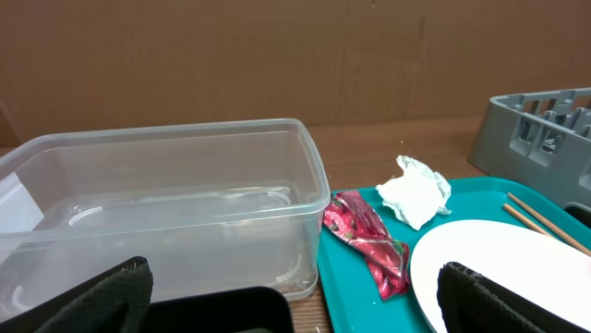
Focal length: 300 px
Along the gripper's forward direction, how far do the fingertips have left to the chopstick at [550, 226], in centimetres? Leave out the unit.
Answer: 20.7
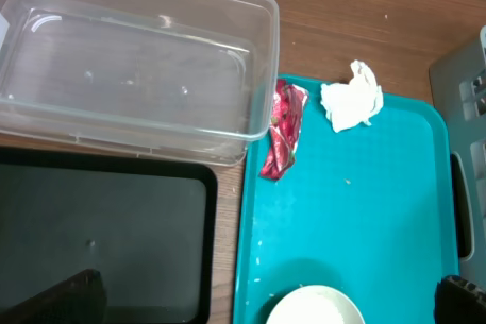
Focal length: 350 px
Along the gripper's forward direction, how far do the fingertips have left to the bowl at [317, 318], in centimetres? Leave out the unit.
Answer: 21.5
